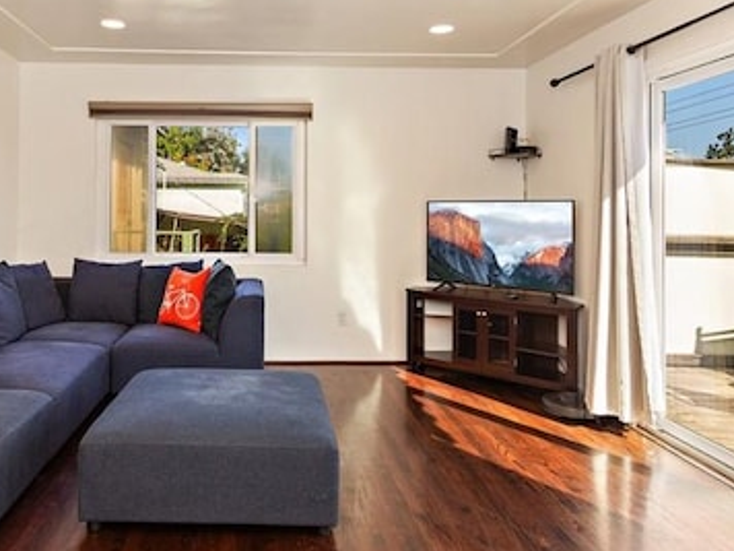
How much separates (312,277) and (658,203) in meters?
2.36

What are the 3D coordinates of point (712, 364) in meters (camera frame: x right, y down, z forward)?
(1.70, 0.43, 3.42)

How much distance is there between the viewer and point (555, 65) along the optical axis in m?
4.47

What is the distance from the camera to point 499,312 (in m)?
4.22

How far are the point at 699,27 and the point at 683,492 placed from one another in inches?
84.7

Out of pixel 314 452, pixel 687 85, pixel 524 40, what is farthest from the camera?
pixel 524 40

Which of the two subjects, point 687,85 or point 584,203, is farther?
point 584,203

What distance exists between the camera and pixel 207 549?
6.82 feet

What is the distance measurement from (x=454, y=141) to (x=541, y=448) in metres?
2.51

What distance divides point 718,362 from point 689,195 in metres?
0.86

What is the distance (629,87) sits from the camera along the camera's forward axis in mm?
3537

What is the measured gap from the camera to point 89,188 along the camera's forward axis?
439cm

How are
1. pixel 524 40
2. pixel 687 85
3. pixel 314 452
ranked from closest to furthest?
1. pixel 314 452
2. pixel 687 85
3. pixel 524 40

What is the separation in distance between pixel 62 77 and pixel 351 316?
2.96 m

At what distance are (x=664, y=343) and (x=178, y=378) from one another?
8.71ft

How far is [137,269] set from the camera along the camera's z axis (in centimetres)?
401

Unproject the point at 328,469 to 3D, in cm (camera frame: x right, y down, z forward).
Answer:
(-15, 68, 218)

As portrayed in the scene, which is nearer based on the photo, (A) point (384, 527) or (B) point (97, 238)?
(A) point (384, 527)

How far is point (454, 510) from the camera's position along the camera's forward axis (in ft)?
8.35

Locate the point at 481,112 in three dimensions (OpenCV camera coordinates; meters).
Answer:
(0.87, -1.31, 4.90)

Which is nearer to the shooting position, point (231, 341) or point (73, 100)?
point (231, 341)

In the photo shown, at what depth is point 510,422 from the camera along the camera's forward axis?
3681mm

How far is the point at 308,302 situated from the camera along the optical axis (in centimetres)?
475
